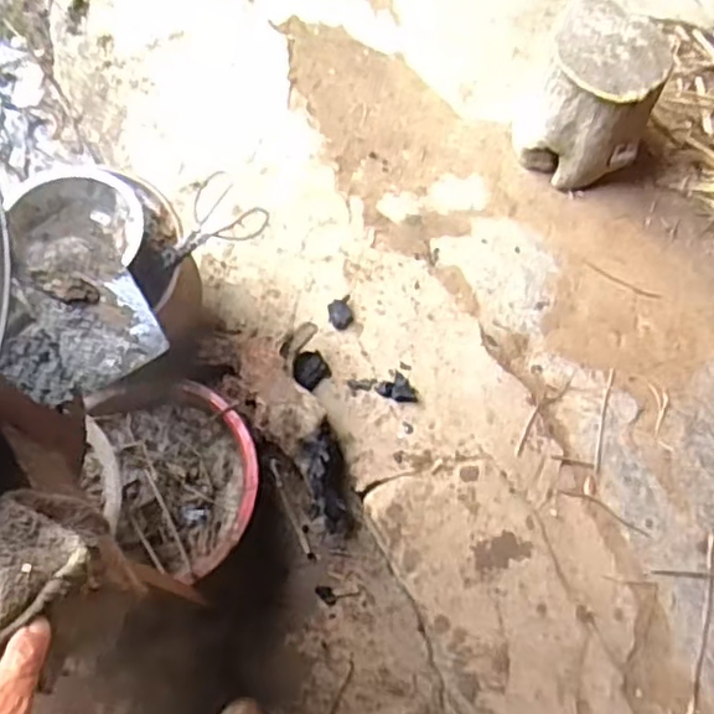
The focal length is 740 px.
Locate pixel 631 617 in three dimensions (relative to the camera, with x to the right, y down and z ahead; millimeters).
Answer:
(397, 377, 1058)

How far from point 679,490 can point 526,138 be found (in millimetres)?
650

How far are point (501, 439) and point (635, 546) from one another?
0.828ft

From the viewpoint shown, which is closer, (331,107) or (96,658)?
(96,658)

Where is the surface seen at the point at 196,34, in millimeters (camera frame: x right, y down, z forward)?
(-295, -594, 1363)

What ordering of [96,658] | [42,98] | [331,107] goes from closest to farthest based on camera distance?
[96,658] < [331,107] < [42,98]

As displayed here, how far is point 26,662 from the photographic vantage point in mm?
389

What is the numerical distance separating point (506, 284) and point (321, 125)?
0.43 meters

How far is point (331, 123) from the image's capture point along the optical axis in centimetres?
131.5

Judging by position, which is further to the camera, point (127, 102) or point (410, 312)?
point (127, 102)

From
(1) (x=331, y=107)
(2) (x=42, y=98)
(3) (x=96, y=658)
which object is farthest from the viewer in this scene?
(2) (x=42, y=98)

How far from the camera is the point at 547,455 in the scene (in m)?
1.12

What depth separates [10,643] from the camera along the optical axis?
1.311 feet

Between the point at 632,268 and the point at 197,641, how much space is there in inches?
36.08

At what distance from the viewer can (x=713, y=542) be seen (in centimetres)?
109.9

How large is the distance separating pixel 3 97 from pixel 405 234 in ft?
2.84

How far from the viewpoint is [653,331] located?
1.20 m

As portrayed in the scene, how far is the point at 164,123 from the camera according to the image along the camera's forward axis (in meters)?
1.35

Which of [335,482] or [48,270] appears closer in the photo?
[48,270]

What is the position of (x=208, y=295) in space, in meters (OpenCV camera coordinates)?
(-0.255, -0.106, 1.274)

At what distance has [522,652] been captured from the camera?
3.306 ft

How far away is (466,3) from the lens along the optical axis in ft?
4.62

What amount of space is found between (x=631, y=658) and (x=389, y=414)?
19.22 inches
